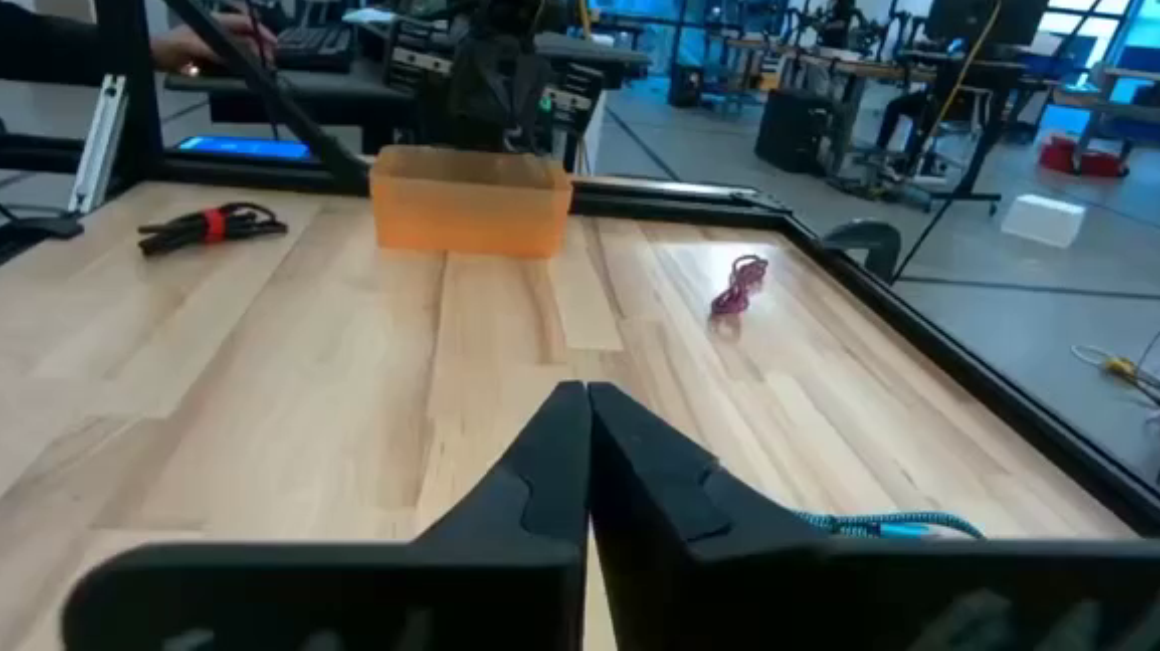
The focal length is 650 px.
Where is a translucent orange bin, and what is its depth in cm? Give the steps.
Position in the image: (475, 201)
Endpoints: (373, 195), (568, 208)
Size in pixels = √((568 − 373)² + (208 − 195)²) = 195 px
True size ≈ 17.2 cm
Distance = focal length × true size / size in pixels = 650 × 17.2 / 195 = 57.3 cm
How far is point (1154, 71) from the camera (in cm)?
451.1
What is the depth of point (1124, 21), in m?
4.514
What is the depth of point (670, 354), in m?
0.475
